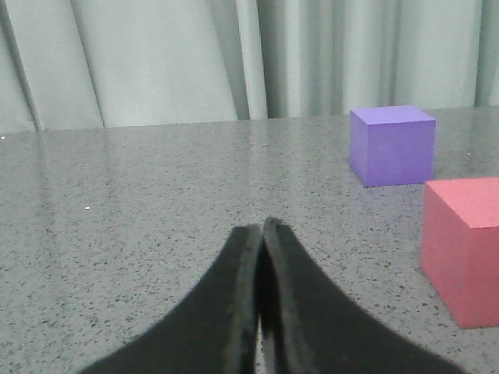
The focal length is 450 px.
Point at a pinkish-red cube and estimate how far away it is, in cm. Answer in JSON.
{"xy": [487, 225], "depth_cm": 21.5}
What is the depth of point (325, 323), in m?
0.070
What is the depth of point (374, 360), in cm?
6.1
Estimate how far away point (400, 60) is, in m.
0.676
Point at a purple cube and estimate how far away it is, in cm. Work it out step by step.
Position in the image: (391, 137)
Edge pixels: (350, 146), (433, 146)
Apparent size = 433 - 350 = 83 px
True size ~ 7.7 cm
Distance from the camera = focal length * true size / apparent size = 450 * 7.7 / 83 = 41.7 cm
